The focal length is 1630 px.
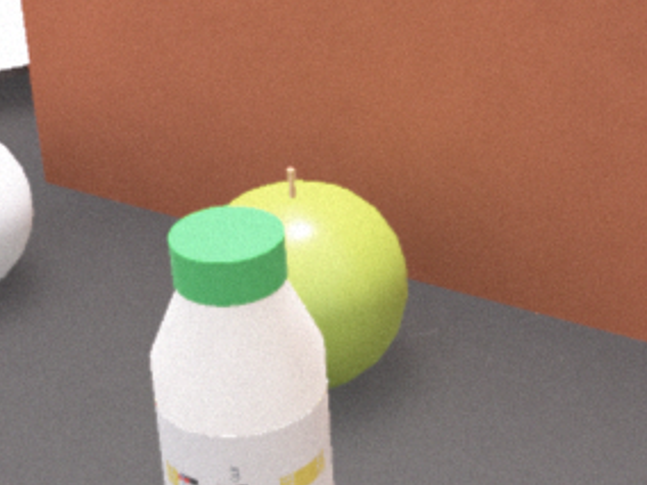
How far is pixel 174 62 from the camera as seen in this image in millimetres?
641

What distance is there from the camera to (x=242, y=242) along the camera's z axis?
416 mm

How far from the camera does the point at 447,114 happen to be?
0.579 m

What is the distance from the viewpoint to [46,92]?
688 millimetres

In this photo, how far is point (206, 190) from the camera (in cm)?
66.2
